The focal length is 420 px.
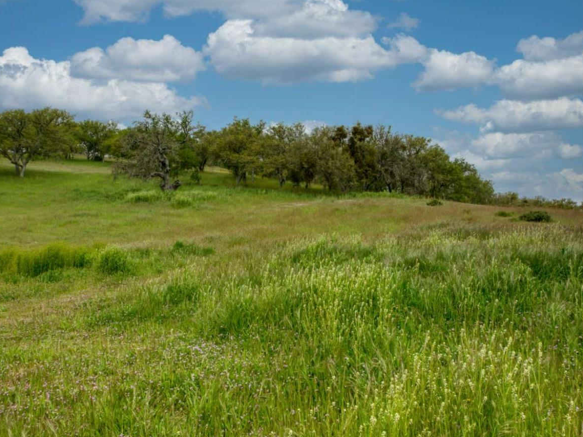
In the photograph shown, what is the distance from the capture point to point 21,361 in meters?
5.92

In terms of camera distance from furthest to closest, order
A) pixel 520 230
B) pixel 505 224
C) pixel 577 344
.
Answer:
pixel 505 224, pixel 520 230, pixel 577 344

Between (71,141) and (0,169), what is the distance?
38.3 ft

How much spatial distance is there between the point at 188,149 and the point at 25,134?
2503cm

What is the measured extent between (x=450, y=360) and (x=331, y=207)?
114 ft

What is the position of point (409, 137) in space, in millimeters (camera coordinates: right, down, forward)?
(22437, -15515, 79487)

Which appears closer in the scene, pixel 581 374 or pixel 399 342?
pixel 581 374

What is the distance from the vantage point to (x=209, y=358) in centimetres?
510

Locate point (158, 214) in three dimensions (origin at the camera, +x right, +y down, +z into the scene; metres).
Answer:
(-11.58, -0.30, 36.25)

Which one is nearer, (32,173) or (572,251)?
(572,251)

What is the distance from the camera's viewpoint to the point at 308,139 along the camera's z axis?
225 feet

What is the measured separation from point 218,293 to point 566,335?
5.76 meters

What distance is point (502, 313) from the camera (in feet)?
18.8

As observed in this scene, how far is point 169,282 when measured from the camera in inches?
359

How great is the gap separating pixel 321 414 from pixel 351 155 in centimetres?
7238

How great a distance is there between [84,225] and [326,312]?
28.8 metres

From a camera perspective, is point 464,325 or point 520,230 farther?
point 520,230

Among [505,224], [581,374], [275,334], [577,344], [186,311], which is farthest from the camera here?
[505,224]

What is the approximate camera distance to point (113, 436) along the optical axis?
11.0ft

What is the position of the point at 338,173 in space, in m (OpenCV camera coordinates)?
(7.12, -6.88, 63.39)

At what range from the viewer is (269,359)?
491 centimetres

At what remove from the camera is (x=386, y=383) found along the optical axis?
4.00 meters

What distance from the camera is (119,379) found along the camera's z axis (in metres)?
4.66
